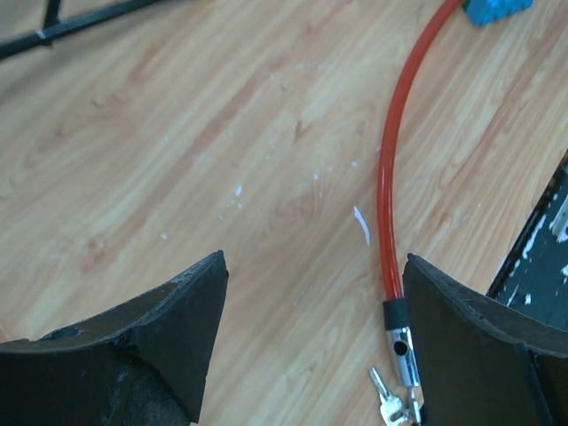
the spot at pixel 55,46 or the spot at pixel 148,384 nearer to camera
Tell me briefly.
It looks like the spot at pixel 148,384 is nearer.

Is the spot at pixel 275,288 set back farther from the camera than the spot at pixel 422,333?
Yes

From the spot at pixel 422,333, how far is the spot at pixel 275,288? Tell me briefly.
approx 18.9cm

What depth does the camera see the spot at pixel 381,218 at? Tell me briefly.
30.0cm.

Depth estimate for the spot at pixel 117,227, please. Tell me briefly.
About 32.5cm.

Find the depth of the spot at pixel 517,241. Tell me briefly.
Around 29.7cm.

